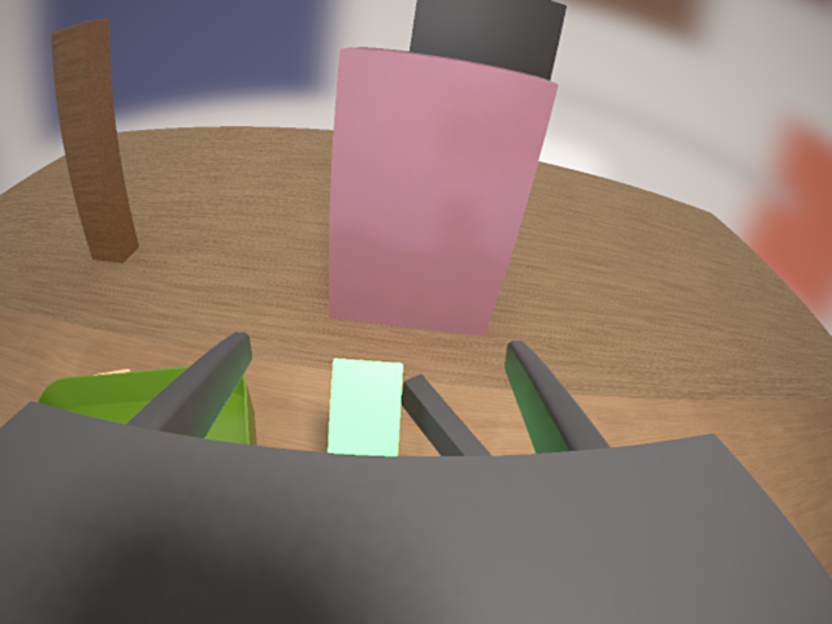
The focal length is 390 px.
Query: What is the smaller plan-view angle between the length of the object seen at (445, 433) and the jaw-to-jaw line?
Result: 56 deg
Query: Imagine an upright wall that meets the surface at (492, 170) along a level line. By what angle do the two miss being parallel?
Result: 0 deg
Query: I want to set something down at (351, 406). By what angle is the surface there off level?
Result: 40 deg
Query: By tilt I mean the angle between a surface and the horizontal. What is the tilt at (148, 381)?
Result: 90 deg
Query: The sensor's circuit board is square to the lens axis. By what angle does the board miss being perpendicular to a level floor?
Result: 39 deg
